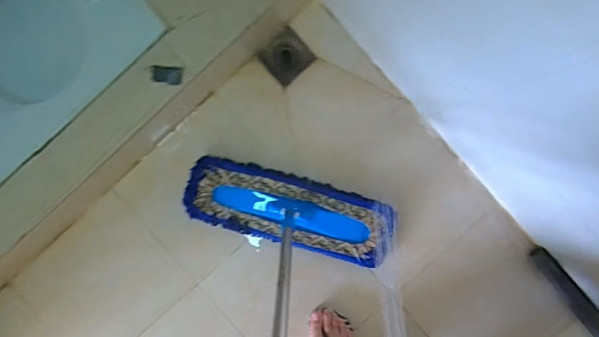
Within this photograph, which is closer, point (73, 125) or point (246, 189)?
point (73, 125)

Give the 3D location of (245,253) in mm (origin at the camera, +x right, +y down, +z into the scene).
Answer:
(-121, 191, 1004)

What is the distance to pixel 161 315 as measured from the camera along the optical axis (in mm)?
1005

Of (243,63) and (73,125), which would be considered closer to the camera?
(73,125)

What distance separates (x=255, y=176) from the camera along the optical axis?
3.137 ft

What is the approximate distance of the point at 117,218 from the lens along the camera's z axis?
3.254 feet

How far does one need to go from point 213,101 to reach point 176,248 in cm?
33.6

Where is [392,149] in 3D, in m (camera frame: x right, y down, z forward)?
(0.211, -0.042, 1.009)

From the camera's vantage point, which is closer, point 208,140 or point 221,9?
point 221,9

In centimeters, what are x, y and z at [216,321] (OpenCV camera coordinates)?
(-18.5, 34.1, 100.1)

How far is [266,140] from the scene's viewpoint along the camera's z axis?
1.007 metres

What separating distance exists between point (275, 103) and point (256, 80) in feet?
0.220

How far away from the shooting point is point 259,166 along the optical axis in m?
0.997

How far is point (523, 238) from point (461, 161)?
218mm

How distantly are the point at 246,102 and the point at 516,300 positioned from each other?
74.1cm

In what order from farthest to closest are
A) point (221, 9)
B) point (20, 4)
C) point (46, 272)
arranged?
point (46, 272) > point (20, 4) > point (221, 9)

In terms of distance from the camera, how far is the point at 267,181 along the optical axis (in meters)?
0.956

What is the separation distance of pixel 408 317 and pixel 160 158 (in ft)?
2.142

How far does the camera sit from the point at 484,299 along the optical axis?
0.990m

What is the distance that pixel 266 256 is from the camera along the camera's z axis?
100.5 cm

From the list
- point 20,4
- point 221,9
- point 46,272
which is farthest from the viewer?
point 46,272

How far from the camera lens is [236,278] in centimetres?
100.4

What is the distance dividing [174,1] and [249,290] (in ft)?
2.018
